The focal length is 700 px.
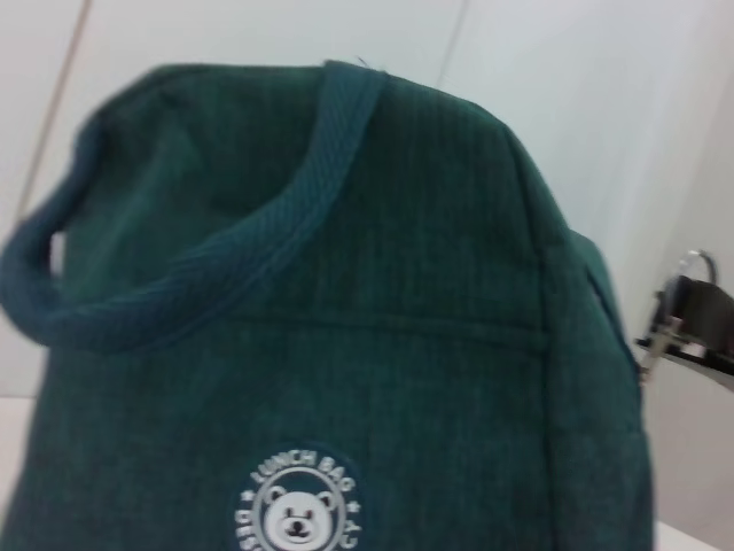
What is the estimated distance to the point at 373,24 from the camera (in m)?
0.58

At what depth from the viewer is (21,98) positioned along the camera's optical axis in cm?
39.9

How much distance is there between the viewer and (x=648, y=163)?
1.14 meters

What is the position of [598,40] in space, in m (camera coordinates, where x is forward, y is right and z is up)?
(0.885, 0.298, 0.299)

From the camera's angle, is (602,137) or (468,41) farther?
(602,137)

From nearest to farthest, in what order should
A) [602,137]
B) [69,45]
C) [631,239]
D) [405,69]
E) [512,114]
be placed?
[69,45], [405,69], [512,114], [602,137], [631,239]

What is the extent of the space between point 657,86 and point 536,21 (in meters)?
0.40

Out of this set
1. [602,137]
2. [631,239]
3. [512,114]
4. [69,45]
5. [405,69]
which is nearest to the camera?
[69,45]

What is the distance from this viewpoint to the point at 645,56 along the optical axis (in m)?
1.00

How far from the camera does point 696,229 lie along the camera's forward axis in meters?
1.33

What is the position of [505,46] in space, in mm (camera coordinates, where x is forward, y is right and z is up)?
(737, 152, 243)

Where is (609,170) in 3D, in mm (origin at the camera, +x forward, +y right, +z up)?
(1042, 369, 160)

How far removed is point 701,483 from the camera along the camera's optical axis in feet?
4.22

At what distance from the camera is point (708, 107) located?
4.181 feet

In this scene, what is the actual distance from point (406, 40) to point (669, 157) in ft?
2.50

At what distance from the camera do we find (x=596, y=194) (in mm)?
1035

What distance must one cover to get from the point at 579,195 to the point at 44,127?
2.513 ft

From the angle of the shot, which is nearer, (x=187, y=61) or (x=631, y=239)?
(x=187, y=61)

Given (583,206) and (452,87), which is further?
(583,206)

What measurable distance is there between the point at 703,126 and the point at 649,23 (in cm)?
38.8

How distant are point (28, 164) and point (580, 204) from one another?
78.3 centimetres

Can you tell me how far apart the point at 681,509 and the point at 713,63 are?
80.1cm

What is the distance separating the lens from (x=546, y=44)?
0.80m
